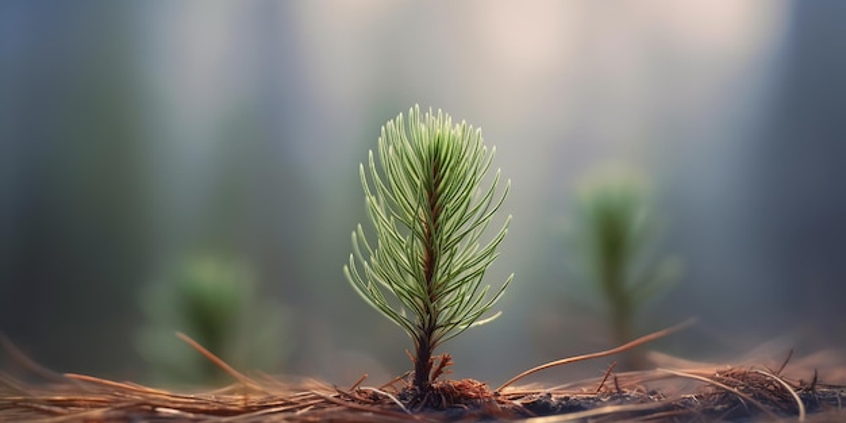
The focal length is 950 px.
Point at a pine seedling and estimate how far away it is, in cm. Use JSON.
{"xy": [427, 233], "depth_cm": 32.3}
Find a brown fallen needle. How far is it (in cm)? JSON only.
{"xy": [599, 354], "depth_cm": 31.6}
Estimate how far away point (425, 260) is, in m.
0.326
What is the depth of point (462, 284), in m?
0.326
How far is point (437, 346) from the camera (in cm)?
32.8
